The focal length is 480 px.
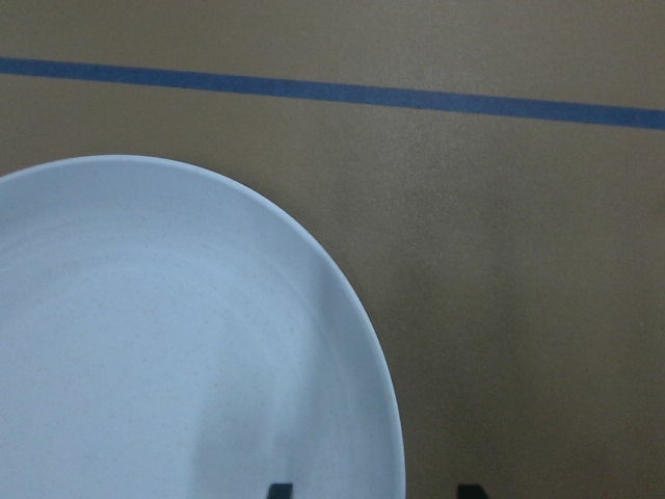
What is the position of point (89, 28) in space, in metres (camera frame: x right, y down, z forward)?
(-0.128, -0.115, 0.251)

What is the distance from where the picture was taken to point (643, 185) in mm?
200

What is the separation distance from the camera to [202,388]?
7.22 inches

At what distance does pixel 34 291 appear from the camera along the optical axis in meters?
0.20

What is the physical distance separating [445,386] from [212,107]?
0.16 metres

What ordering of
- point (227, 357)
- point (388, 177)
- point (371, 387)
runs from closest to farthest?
point (371, 387) → point (227, 357) → point (388, 177)

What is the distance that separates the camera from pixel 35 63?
0.809 ft

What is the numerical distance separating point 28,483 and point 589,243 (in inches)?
9.21

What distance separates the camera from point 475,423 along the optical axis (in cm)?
17.4

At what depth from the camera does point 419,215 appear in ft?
0.67

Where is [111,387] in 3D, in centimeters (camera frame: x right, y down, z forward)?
(-8.6, 5.4, 18.6)

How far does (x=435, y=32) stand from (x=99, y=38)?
0.564ft

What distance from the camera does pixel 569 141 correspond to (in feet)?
0.68

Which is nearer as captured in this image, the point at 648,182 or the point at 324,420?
the point at 324,420

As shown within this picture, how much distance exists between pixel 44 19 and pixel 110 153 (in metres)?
0.10

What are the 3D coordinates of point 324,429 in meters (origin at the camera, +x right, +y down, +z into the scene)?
(-0.003, 0.065, 0.172)

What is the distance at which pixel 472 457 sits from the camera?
0.561 ft

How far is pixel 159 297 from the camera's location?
19.6 cm

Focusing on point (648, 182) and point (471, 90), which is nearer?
point (648, 182)

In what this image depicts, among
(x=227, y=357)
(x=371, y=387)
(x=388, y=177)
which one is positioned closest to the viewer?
(x=371, y=387)

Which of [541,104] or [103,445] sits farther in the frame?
[541,104]

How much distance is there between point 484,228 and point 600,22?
0.400 feet

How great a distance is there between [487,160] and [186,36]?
0.16m
